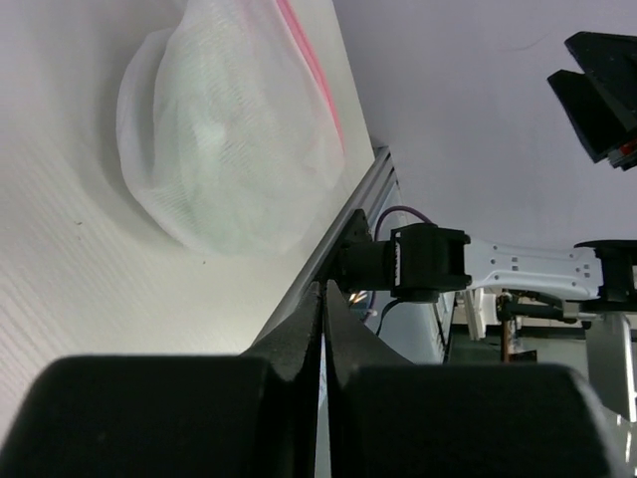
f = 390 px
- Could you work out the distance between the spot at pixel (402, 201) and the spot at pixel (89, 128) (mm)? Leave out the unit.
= 632
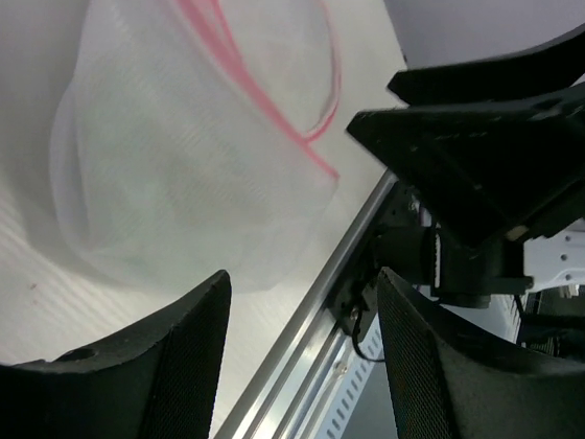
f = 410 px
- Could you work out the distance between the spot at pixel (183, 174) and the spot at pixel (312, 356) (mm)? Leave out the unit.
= 206
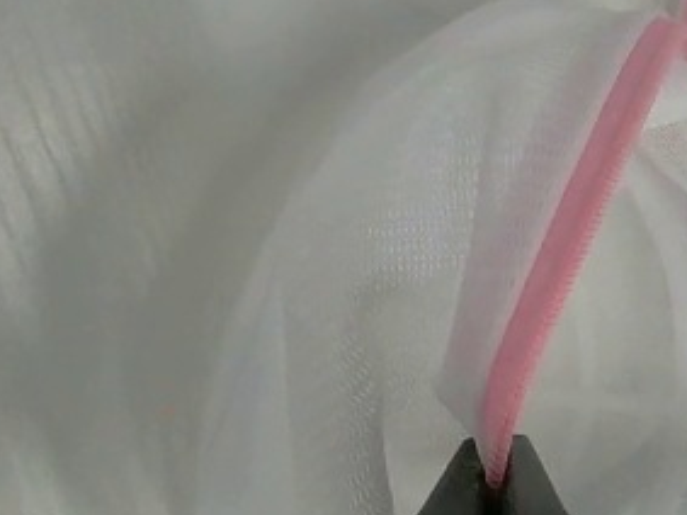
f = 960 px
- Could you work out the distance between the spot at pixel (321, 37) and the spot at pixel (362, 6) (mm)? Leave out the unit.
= 13
